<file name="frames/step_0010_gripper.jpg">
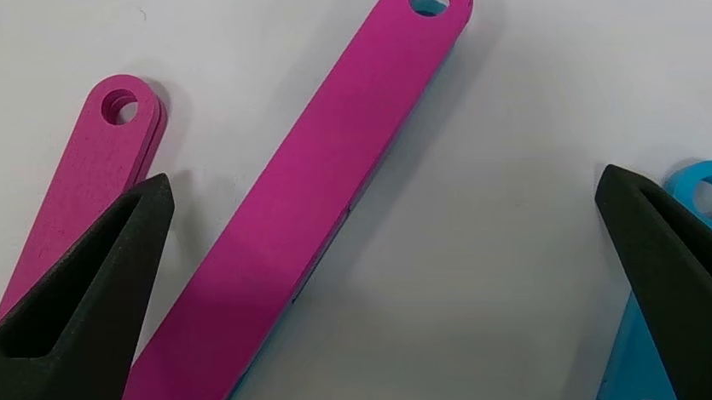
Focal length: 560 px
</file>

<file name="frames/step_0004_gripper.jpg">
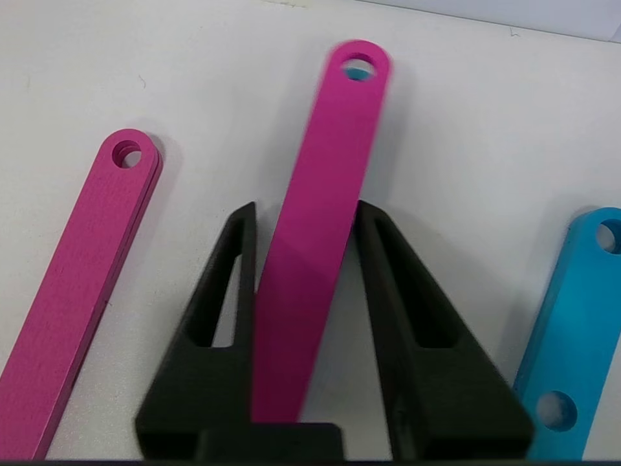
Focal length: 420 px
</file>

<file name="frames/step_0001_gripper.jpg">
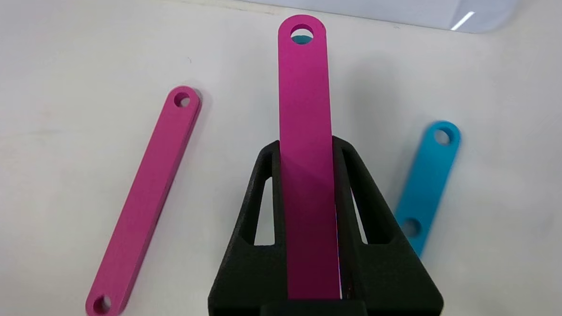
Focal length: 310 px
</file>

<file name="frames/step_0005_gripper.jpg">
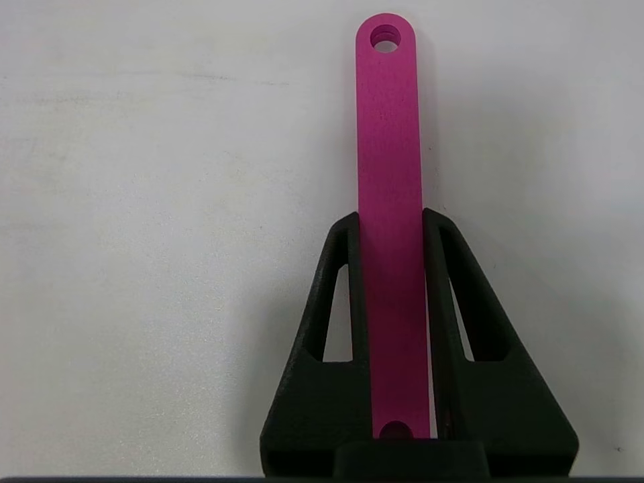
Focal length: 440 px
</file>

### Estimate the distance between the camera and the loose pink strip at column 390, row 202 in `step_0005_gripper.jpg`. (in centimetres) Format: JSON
{"answer_cm": 11.8}

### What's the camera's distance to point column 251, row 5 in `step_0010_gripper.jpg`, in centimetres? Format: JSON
{"answer_cm": 14.4}

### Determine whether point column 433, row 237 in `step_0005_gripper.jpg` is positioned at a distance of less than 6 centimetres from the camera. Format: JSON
{"answer": false}

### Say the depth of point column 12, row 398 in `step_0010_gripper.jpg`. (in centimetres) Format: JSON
{"answer_cm": 6.9}

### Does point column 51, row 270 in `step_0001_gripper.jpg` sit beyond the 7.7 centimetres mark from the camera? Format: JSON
{"answer": true}

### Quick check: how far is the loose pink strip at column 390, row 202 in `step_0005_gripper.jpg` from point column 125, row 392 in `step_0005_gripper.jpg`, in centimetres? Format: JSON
{"answer_cm": 9.1}

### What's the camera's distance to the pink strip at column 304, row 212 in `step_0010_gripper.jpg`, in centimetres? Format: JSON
{"answer_cm": 11.9}

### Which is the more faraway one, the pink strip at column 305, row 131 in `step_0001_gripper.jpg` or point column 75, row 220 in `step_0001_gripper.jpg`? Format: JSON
{"answer": "point column 75, row 220 in `step_0001_gripper.jpg`"}

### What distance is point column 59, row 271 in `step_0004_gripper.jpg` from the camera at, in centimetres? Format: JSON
{"answer_cm": 11.0}

